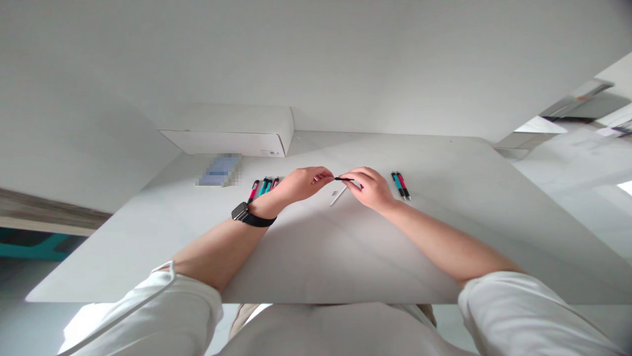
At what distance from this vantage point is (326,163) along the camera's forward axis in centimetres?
54.4

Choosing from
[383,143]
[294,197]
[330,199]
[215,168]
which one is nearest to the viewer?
[294,197]

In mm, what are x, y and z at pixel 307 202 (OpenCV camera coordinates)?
(-22, 93, 435)

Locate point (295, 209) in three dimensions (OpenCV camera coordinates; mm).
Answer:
(-56, 112, 425)

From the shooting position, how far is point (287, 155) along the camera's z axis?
0.583 meters

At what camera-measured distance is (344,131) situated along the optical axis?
62.9 centimetres

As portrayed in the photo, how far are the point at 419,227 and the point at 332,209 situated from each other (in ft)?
0.667

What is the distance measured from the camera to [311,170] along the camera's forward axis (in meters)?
0.327

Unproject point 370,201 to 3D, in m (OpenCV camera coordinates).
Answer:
(0.118, 0.067, 0.325)

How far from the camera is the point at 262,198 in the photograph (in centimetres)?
30.4

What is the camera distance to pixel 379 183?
0.306 metres

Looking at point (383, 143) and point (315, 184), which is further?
point (383, 143)

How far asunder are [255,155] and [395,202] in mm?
472

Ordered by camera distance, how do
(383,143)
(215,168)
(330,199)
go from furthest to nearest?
1. (383,143)
2. (215,168)
3. (330,199)

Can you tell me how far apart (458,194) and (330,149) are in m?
0.452

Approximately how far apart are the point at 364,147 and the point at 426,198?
0.320 meters

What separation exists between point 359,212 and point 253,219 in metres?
0.247

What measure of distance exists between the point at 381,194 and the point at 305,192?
0.155 meters

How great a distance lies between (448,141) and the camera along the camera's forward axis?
2.005 ft

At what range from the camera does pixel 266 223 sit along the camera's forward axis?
30.3 cm

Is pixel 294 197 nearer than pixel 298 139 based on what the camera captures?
Yes

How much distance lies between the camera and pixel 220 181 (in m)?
0.480

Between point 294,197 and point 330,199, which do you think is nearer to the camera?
point 294,197
